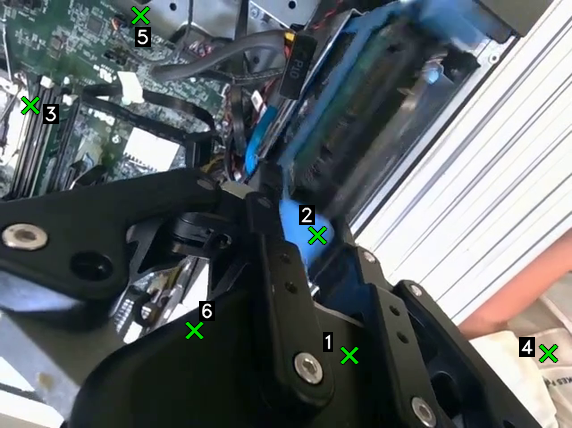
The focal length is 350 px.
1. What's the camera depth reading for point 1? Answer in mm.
81
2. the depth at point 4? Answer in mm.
520
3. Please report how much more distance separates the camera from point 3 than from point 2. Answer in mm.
189
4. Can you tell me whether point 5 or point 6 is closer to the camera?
point 6
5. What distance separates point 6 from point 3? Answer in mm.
353
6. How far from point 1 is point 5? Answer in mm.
329
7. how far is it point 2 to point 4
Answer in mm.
579
